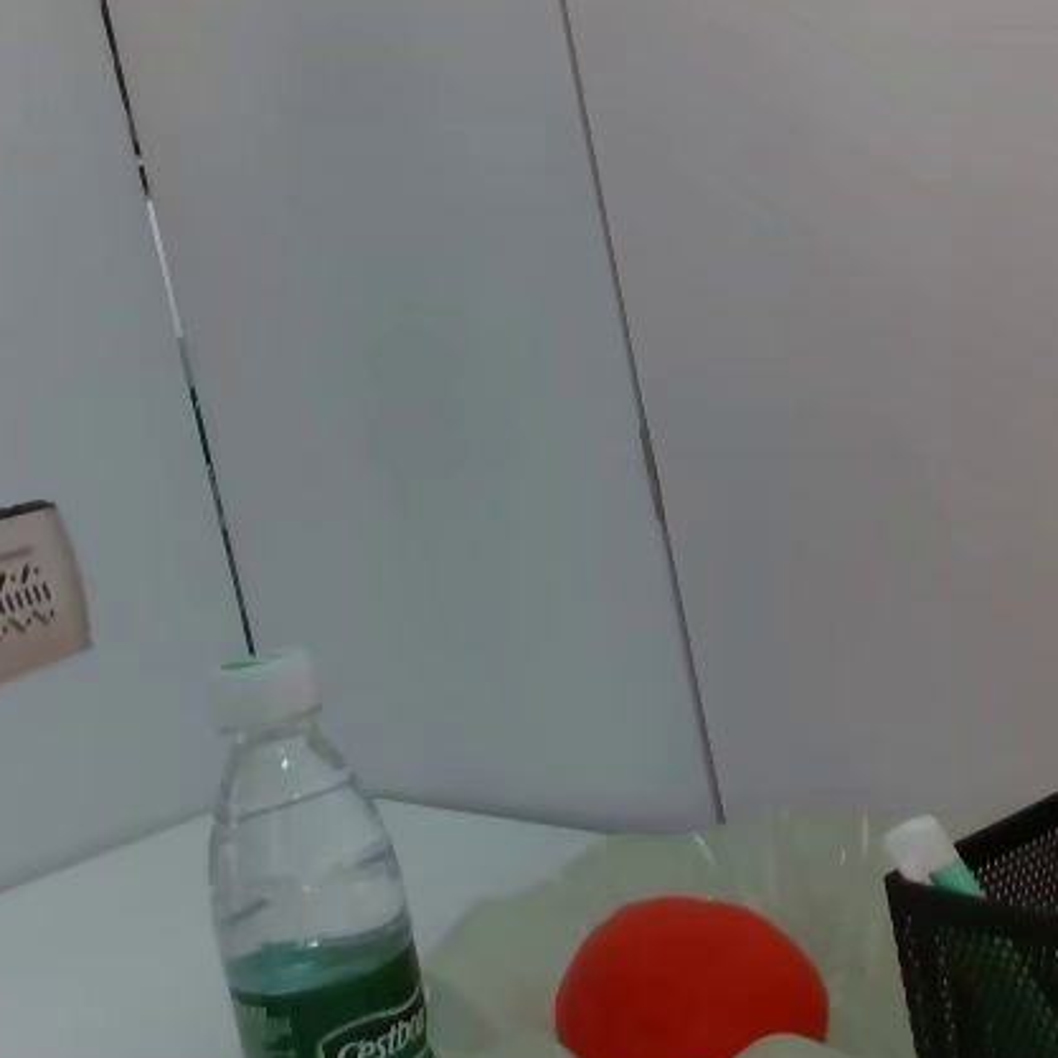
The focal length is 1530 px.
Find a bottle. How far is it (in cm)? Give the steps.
Pixel: (318, 929)
Opposite edges: (215, 917), (401, 879)
Span in the image = √((401 − 215)² + (917 − 879)²) = 190 px
Physical span ≈ 5.8 cm
Distance from the camera = focal length × physical span / span in the image = 1530 × 5.8 / 190 = 46.7 cm
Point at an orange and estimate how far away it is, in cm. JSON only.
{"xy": [693, 1000], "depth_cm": 47.7}
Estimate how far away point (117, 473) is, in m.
1.013
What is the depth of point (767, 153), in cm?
65.5
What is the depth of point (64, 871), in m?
0.974
